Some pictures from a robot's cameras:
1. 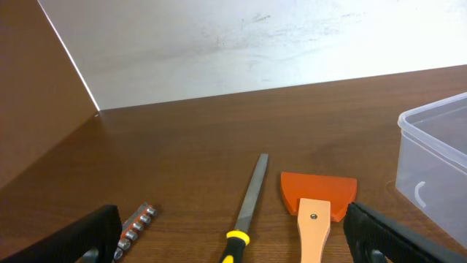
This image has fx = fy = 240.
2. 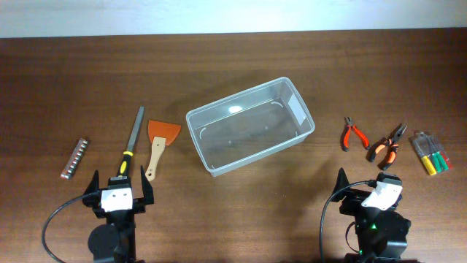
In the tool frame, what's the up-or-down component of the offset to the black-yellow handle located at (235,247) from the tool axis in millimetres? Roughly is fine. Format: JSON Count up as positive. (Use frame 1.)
{"up_mm": -144}

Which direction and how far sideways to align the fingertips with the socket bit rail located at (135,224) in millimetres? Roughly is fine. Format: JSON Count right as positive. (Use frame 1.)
{"right_mm": -126}

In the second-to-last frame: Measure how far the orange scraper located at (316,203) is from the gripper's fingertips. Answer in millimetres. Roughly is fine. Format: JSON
{"answer_mm": 210}

